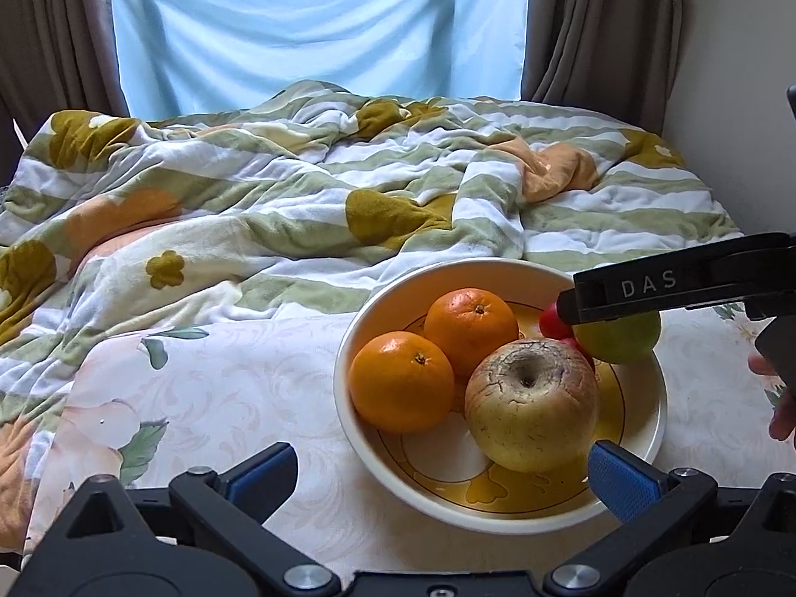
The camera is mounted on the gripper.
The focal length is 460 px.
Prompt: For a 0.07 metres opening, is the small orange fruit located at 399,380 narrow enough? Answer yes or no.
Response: Yes.

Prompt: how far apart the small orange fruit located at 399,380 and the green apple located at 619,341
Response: Around 0.126 metres.

